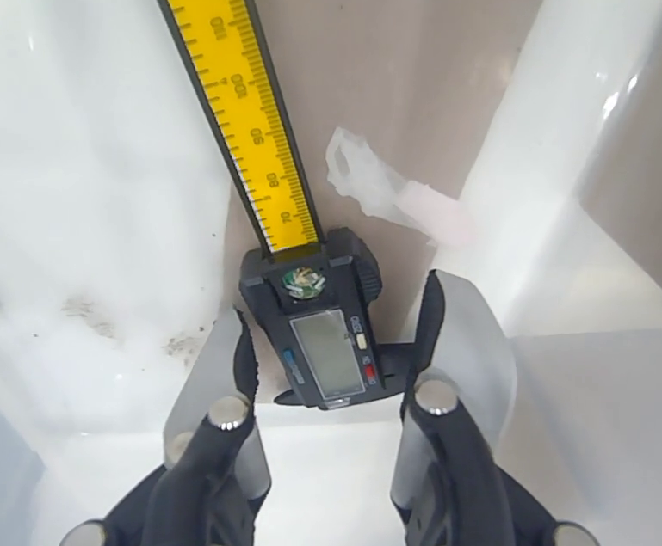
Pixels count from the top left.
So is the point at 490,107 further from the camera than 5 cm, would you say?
Yes.
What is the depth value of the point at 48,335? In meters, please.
0.126 m.
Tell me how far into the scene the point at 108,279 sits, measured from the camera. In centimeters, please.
11.5 cm.
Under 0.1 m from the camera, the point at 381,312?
No.
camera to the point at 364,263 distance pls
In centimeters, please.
10.4 cm.
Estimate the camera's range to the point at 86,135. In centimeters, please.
9.1 cm.
